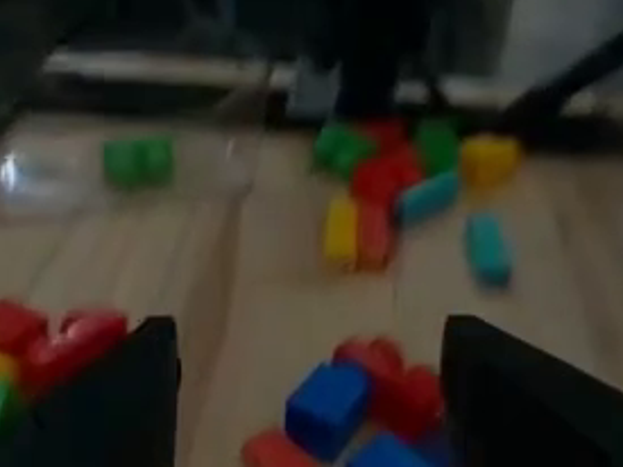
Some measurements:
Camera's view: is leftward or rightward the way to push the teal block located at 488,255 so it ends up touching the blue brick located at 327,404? leftward
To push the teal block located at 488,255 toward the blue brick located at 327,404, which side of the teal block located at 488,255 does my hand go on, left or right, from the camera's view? right
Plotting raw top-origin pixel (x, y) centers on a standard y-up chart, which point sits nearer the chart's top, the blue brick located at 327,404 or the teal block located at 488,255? the blue brick
